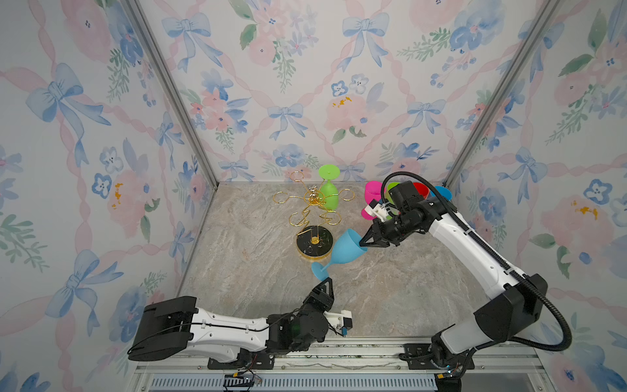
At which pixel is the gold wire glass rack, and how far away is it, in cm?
(314, 240), 99.9 cm
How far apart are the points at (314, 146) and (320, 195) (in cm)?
39.7
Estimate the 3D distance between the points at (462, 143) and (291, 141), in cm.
76.5
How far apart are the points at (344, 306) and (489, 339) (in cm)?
46.0
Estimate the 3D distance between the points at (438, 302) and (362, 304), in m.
0.270
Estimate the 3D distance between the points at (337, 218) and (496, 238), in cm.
62.3
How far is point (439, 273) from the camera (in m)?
0.937
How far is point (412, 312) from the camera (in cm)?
84.8
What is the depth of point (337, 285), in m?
0.906
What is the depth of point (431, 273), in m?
0.937
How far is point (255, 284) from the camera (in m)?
0.906
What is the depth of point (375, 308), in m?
0.854
